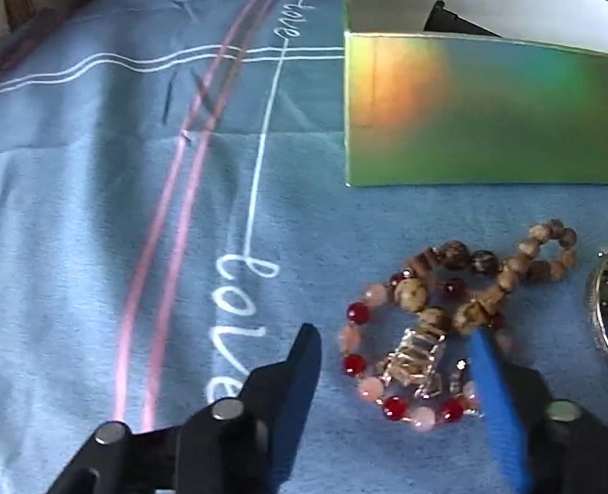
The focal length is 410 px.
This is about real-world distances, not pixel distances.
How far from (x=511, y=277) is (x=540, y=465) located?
91 millimetres

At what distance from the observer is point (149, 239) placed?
0.175 metres

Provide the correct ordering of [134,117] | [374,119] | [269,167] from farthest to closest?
[134,117] → [269,167] → [374,119]

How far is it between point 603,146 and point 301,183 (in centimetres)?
14.1

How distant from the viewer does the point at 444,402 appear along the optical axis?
119 mm

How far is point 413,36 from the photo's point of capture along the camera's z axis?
11.6cm

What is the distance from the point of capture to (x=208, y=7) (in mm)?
332

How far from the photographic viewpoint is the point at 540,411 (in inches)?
2.69

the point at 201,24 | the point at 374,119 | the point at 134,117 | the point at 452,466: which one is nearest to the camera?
the point at 452,466

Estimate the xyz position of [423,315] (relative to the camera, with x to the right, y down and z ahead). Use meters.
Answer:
(0.039, 0.023, 0.131)

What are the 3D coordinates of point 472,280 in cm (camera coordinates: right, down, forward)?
(6.4, 1.3, 14.6)

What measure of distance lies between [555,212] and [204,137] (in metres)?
0.182

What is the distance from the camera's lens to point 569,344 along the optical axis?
0.408 ft

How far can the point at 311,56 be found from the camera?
0.253m

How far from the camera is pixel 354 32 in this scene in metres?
0.118

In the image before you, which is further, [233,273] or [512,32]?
[512,32]

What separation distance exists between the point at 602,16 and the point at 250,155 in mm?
331

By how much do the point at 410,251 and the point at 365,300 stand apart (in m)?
0.030

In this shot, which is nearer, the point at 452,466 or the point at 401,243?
the point at 452,466

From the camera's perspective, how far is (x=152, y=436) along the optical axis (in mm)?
78

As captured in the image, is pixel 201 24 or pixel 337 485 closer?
pixel 337 485

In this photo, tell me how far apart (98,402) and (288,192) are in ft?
0.397

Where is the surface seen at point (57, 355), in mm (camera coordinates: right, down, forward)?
(-107, 45, 146)
